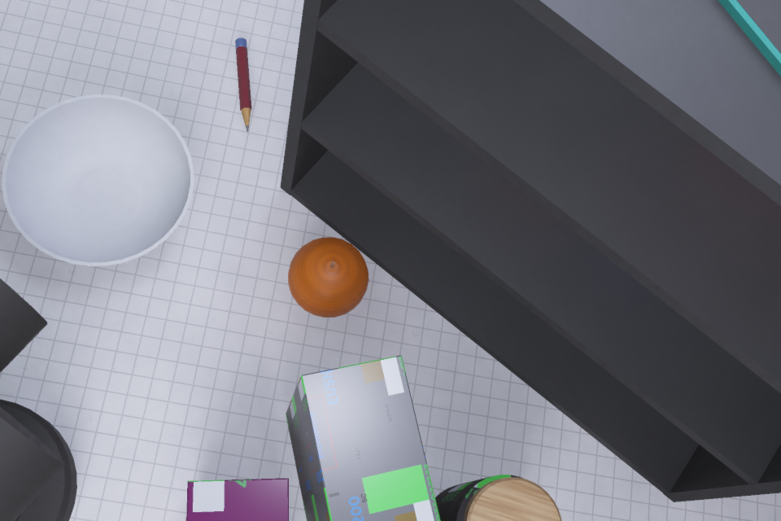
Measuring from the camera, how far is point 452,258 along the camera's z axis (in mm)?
810

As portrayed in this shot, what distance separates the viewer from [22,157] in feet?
2.451

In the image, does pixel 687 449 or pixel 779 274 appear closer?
pixel 779 274

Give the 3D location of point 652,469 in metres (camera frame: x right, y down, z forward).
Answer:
(0.228, 0.182, 0.783)

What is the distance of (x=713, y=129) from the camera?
0.397 meters

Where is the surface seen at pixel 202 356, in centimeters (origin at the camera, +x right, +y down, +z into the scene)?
(-15.9, 8.1, 76.0)

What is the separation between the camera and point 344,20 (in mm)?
543

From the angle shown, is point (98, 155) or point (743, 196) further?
point (98, 155)

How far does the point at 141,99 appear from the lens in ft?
2.686

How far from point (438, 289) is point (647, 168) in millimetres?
288

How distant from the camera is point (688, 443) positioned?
795 mm

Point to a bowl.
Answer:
(98, 180)

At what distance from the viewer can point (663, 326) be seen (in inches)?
26.43

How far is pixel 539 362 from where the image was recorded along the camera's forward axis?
795 mm

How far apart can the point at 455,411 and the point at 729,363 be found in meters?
0.232

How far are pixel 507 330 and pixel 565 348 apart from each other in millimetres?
56

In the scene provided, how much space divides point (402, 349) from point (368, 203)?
0.441 ft

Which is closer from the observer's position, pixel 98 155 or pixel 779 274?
pixel 779 274
